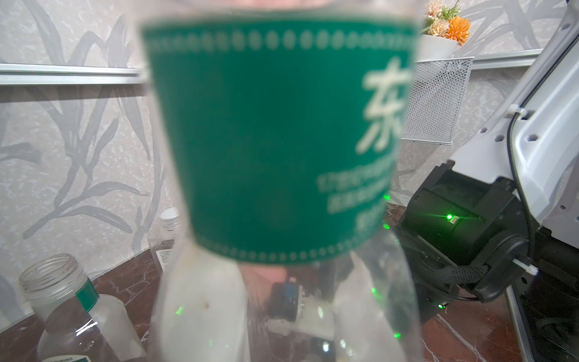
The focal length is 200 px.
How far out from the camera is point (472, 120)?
0.54 m

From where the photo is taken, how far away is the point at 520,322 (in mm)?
320

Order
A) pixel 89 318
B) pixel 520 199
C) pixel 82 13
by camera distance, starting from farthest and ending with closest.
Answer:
1. pixel 82 13
2. pixel 89 318
3. pixel 520 199

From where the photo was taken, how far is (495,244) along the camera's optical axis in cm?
15.3

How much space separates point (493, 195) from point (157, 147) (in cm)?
65.3

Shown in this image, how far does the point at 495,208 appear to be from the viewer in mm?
156

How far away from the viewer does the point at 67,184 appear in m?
0.42

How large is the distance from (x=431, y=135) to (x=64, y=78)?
81.9 cm

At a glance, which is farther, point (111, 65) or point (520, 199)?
point (111, 65)

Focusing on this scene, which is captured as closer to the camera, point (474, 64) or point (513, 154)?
point (513, 154)

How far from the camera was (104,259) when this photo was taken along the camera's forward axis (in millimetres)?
487

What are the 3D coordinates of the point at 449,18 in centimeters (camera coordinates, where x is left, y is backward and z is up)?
(-35.2, -44.1, 33.2)

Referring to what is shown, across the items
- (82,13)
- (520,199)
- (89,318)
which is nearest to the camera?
(520,199)

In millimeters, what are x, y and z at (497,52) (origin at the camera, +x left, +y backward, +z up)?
(-496, -479, 285)

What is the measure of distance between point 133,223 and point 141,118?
0.25m

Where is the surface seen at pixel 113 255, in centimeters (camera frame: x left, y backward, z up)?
(43.5, -50.1, -17.5)

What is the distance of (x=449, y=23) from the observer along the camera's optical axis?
44.0 cm

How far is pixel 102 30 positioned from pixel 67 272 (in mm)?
472

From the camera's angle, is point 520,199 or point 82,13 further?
point 82,13

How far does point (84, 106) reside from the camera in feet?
1.38

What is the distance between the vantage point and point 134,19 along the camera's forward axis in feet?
1.52

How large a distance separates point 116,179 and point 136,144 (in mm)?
92

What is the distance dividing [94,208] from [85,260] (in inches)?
4.43
